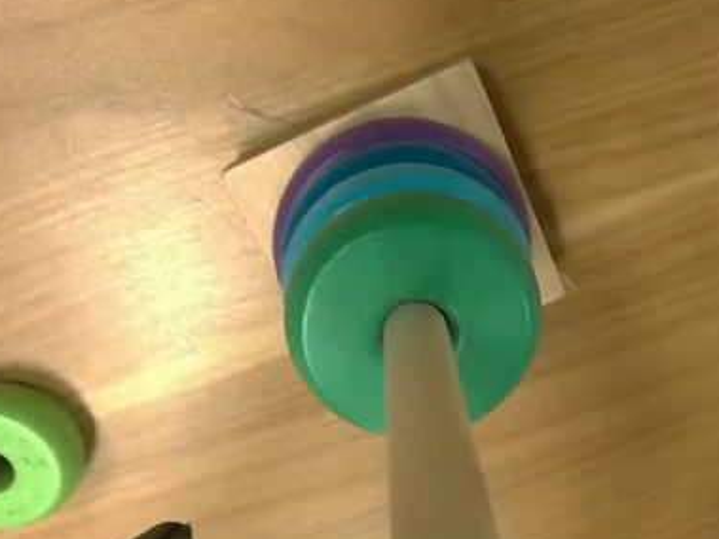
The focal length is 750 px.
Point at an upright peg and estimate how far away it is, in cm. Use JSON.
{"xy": [442, 494], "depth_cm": 9.8}
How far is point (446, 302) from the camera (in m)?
0.164
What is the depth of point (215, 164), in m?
0.242
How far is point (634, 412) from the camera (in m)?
0.298
